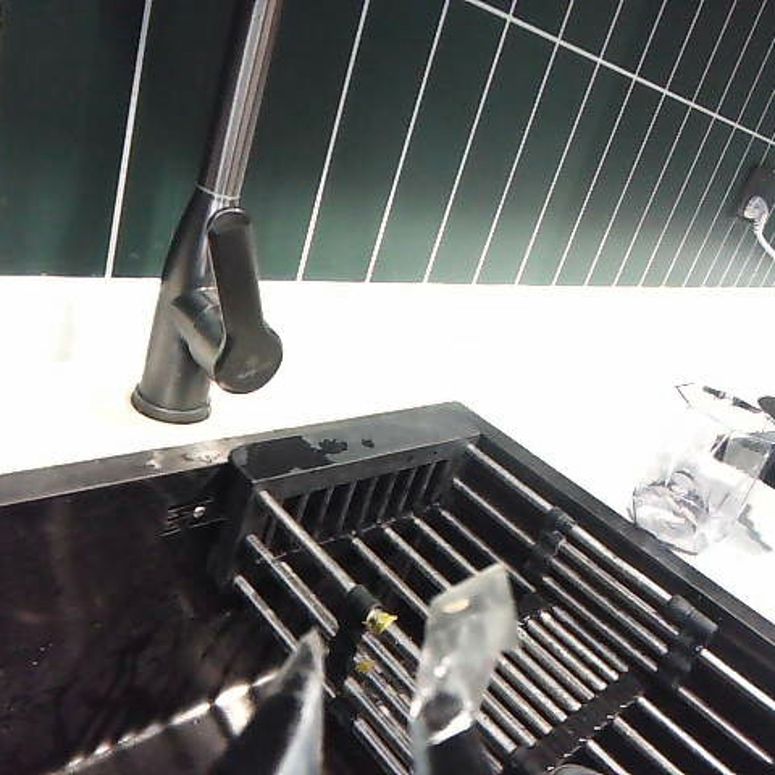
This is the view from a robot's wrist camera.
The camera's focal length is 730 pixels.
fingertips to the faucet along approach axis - 11.7 in
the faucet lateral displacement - 4.7 in left
